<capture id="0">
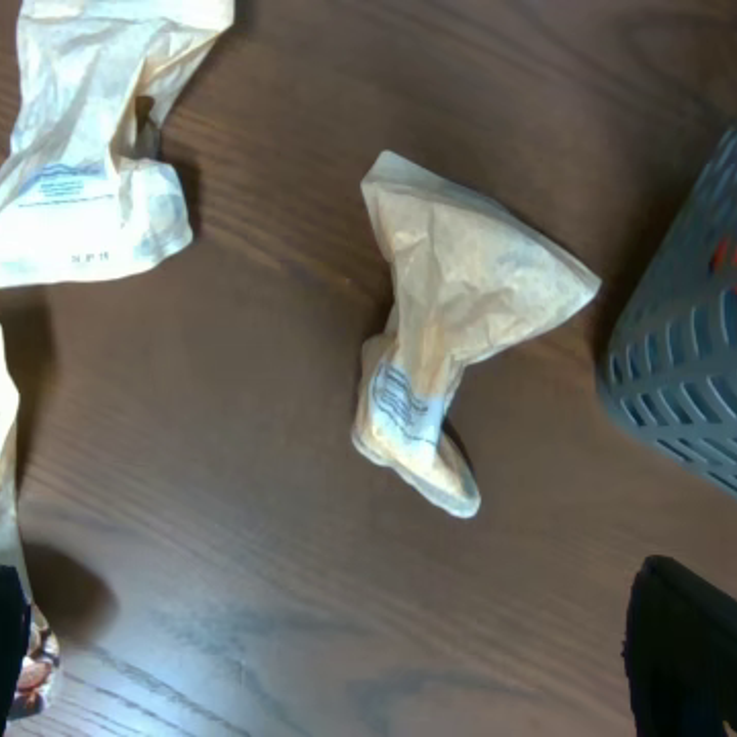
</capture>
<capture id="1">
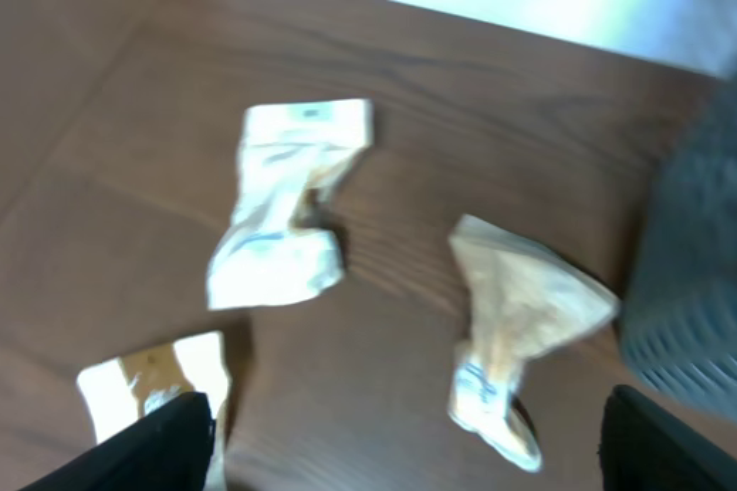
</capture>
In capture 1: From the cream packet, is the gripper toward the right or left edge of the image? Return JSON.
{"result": "left"}
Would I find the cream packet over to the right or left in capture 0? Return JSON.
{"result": "right"}
